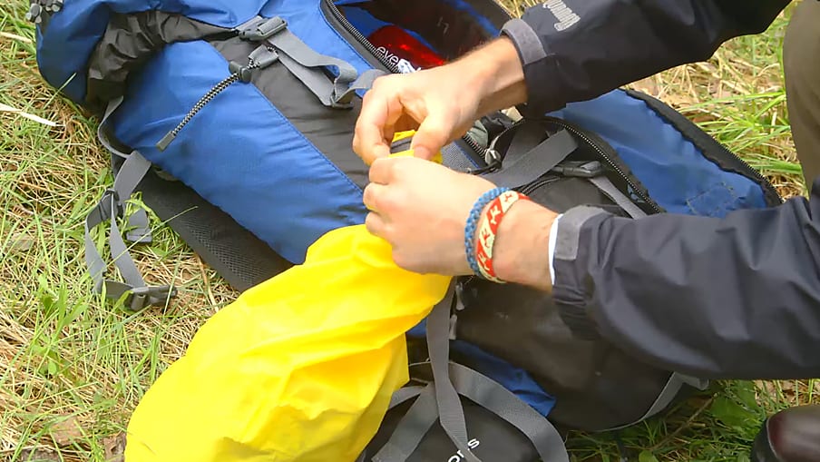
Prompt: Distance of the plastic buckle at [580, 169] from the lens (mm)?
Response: 1116 mm

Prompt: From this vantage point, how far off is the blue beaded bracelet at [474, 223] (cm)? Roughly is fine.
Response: 93 cm

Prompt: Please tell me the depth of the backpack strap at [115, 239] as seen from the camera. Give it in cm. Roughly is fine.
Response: 125 cm

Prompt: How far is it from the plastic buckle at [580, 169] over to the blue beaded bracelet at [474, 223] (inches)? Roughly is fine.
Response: 9 in

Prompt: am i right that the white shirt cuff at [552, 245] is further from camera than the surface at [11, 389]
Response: Nope

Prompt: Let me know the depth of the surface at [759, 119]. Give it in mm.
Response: 1481 mm

